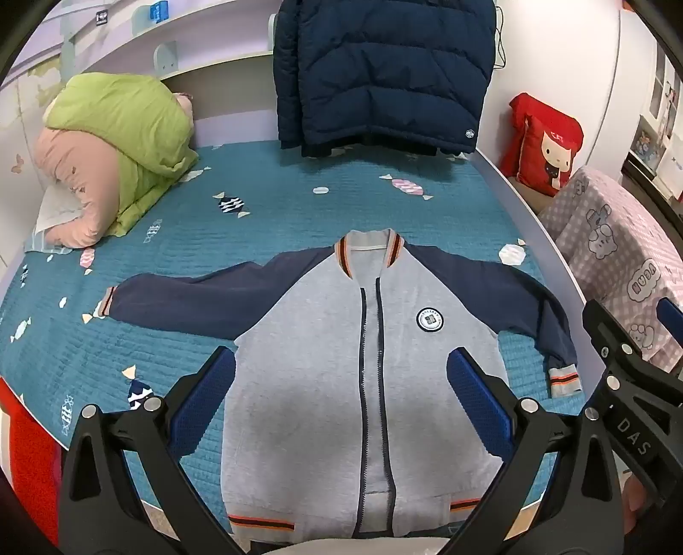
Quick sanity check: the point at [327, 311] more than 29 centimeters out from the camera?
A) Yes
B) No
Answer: A) Yes
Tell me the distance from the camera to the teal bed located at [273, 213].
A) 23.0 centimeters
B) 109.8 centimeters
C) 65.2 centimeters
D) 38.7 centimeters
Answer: C) 65.2 centimeters
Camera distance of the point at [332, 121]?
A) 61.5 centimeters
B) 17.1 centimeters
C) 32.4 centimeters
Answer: A) 61.5 centimeters
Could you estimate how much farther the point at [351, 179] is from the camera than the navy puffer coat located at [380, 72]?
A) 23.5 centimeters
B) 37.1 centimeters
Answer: A) 23.5 centimeters
